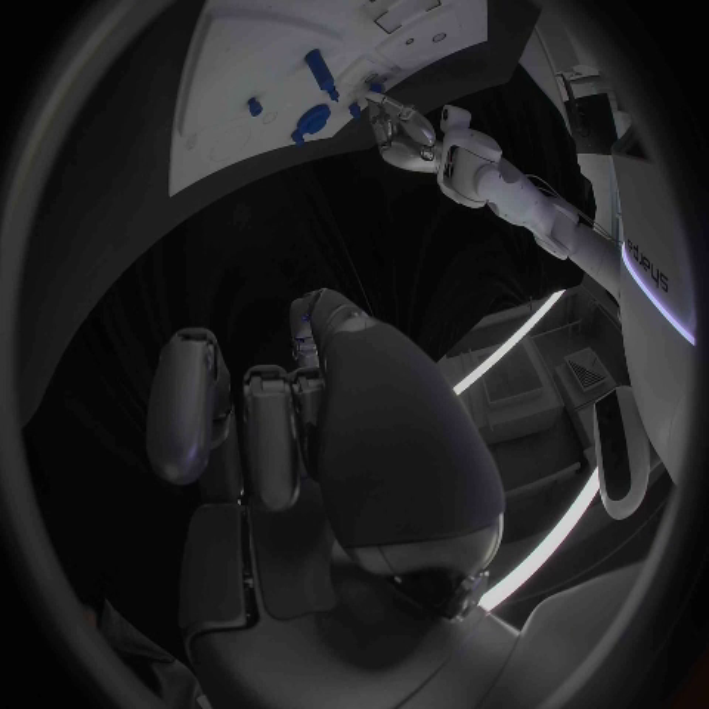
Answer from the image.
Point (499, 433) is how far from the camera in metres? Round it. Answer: 1.9
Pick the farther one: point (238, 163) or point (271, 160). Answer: point (271, 160)
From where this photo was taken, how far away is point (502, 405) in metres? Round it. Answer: 1.9
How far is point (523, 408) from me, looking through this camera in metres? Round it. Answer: 1.7
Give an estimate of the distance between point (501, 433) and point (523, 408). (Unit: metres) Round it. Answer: 0.4
